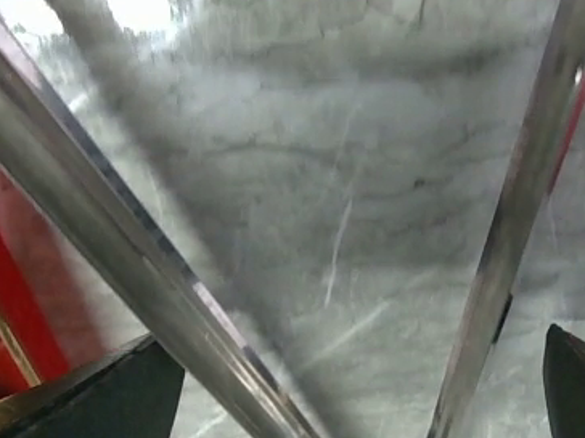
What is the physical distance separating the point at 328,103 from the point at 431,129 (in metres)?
0.02

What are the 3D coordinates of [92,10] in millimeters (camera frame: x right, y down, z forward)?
(-35, -37, 122)

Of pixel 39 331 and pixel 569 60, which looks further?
pixel 39 331

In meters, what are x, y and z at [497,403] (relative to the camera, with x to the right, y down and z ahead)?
(0.058, 0.053, 0.171)

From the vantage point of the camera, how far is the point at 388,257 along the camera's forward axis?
14.5 centimetres

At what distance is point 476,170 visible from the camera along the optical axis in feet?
0.42

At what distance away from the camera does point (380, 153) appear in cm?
13.0

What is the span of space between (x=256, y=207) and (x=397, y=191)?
0.03 m

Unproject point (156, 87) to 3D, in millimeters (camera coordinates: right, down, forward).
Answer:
(-26, -25, 129)

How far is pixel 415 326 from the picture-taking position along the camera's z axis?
15.7 cm

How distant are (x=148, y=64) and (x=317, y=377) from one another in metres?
0.09

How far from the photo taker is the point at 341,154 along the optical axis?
13.1 centimetres

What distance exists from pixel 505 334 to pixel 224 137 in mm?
85

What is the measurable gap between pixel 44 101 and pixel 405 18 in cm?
6.6

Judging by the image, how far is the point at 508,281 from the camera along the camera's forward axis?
0.453ft

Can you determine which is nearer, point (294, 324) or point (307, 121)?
point (307, 121)

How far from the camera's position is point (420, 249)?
0.14 meters

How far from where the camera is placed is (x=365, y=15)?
11.4 centimetres

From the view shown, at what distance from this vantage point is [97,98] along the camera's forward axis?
0.13 metres

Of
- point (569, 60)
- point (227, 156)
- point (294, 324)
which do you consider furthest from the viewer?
point (294, 324)

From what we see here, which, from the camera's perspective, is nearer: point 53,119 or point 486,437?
point 53,119

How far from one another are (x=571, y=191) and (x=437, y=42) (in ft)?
0.14

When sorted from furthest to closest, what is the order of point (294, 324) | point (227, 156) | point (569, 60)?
point (294, 324)
point (227, 156)
point (569, 60)
